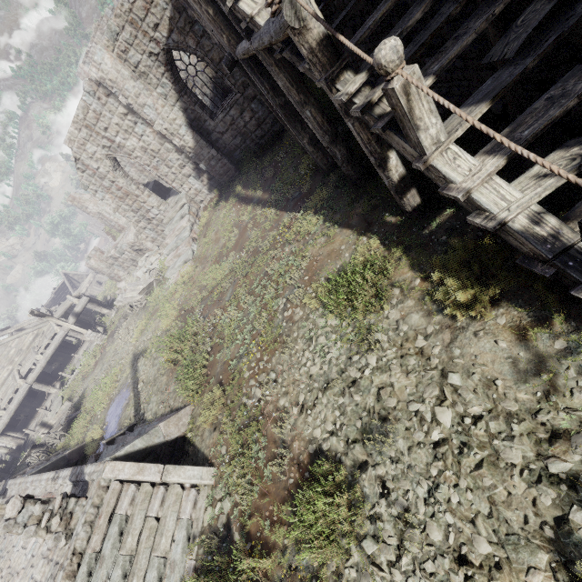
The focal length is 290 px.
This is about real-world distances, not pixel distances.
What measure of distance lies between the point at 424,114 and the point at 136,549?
8329 mm

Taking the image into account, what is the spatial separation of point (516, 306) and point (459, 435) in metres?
1.73

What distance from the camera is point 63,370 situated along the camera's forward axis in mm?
23844

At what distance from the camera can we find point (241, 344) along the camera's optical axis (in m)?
7.80

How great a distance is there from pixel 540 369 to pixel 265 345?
16.7ft

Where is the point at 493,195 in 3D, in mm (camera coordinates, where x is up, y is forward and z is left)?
(1021, 3127, -2174)

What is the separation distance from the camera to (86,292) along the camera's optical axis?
43.5 m

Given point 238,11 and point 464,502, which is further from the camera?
point 238,11

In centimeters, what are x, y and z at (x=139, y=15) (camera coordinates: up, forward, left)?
(1080, 1139, 593)

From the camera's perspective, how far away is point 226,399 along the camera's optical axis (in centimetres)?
700

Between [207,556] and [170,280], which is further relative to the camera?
[170,280]

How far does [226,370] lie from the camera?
302 inches

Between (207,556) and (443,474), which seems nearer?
(443,474)

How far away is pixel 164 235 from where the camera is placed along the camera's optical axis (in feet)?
66.6

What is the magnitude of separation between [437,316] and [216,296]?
791cm

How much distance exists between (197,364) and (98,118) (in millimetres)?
14088

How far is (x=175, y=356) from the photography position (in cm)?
946

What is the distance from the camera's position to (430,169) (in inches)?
139

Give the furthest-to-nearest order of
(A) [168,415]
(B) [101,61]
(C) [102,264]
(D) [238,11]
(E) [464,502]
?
1. (C) [102,264]
2. (B) [101,61]
3. (A) [168,415]
4. (D) [238,11]
5. (E) [464,502]

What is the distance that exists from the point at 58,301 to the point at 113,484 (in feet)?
172

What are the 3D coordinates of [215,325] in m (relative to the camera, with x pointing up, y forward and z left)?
(-1.12, 9.55, 2.49)

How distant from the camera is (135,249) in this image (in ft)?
68.9

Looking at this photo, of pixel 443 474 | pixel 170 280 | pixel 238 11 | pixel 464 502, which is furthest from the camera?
pixel 170 280
